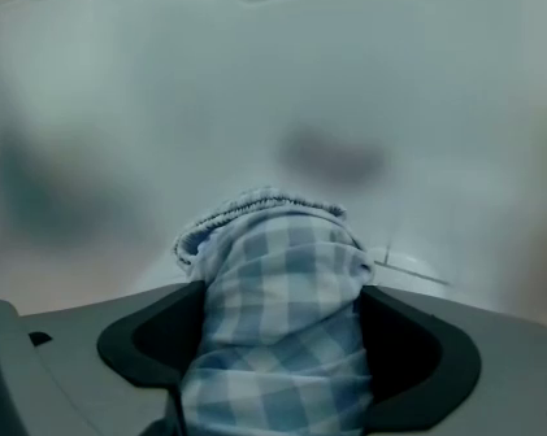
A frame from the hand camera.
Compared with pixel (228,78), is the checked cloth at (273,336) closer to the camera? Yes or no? Yes.
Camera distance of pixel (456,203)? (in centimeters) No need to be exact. 26 centimeters.
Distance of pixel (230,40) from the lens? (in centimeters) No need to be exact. 26 centimeters.
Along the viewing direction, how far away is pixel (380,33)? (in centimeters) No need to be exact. 18 centimeters.
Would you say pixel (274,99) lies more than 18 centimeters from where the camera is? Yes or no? Yes.
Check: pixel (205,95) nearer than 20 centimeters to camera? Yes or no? No.
